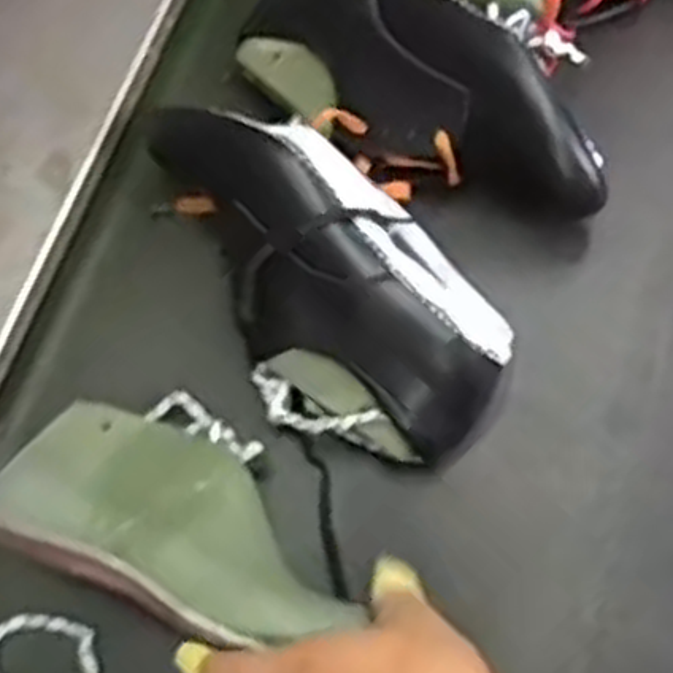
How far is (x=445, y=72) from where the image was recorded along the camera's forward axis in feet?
2.059

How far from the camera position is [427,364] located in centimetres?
59.1

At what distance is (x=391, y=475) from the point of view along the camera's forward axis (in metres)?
0.624

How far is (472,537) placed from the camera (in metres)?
0.605

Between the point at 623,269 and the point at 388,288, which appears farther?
the point at 623,269

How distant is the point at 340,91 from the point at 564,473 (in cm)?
25.4

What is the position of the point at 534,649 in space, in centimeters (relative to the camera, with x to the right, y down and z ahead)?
(10.4, 16.4, 57.9)

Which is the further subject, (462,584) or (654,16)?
(654,16)

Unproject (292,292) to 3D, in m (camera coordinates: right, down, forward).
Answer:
(-0.022, -0.023, 0.593)

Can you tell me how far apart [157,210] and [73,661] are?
261 millimetres

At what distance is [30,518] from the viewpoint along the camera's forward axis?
582 millimetres

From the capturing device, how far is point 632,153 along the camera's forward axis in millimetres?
670

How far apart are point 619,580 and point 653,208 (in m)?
0.224

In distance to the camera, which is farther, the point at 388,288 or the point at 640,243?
the point at 640,243

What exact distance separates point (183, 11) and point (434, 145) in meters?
0.189

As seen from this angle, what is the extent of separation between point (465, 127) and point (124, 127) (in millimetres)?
202

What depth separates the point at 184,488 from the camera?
58.1 cm

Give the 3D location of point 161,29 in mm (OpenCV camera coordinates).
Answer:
(-104, -186, 699)

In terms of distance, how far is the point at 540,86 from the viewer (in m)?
0.612

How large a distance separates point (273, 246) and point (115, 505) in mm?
154

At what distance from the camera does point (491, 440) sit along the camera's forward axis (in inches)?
24.38
